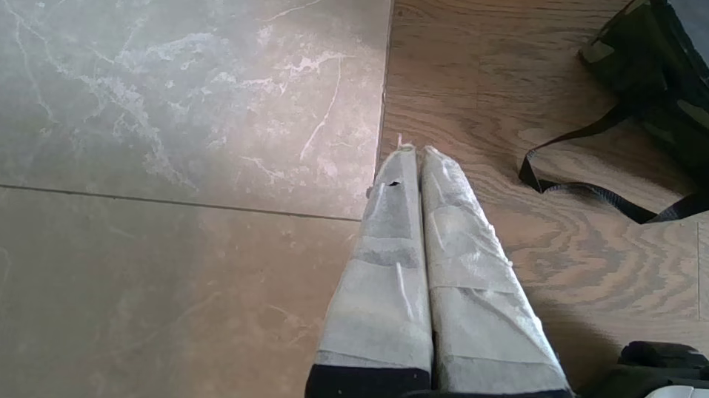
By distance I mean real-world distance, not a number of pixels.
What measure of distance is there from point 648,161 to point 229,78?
1.891ft

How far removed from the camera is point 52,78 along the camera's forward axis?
0.653m

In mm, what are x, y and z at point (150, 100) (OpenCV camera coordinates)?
(-271, -133, 644)

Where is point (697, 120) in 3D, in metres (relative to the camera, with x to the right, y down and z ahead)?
(0.380, -0.086, 0.499)

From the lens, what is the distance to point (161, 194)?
24.60 inches

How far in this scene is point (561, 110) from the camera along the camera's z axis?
2.063 feet

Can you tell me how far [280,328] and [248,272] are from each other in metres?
0.081

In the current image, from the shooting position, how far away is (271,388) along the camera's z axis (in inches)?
23.16

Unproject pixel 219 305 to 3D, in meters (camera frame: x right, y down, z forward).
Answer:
(-0.165, 0.132, 0.604)

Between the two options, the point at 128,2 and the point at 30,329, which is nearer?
the point at 30,329

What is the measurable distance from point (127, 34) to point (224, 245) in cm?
32.6

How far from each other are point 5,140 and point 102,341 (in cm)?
30.0

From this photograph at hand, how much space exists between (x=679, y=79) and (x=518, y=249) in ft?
0.875

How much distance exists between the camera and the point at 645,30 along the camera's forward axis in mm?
503

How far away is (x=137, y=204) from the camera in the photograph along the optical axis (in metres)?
0.624

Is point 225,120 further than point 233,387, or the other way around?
point 225,120

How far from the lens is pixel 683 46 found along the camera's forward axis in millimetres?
469

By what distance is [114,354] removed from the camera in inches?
23.75

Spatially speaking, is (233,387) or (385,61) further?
(385,61)

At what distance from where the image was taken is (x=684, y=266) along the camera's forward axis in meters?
0.596

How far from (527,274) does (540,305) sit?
0.143 feet
